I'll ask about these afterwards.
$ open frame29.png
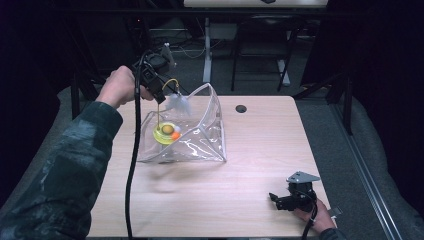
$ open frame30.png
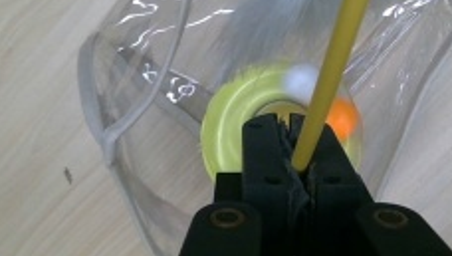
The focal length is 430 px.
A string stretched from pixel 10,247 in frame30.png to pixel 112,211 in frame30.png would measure 10.8 cm.
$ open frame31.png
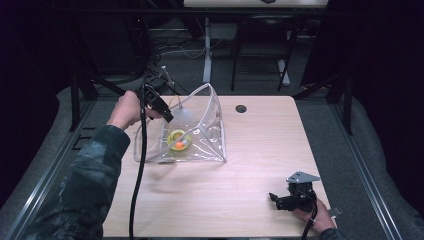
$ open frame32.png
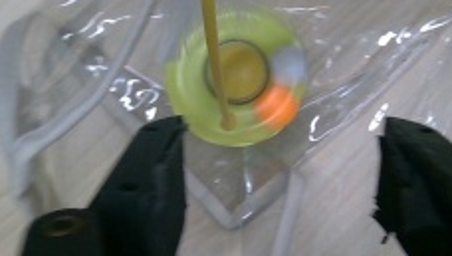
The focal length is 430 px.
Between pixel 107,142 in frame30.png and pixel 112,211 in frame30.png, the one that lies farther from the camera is pixel 112,211 in frame30.png.
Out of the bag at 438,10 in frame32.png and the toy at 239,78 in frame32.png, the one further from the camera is the bag.
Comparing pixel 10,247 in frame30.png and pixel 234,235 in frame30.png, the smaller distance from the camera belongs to pixel 234,235 in frame30.png.
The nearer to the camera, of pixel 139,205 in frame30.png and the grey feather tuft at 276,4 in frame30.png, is pixel 139,205 in frame30.png.
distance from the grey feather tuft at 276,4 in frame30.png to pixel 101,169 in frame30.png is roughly 21.6 cm
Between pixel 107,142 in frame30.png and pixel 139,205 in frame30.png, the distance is 6.2 cm.
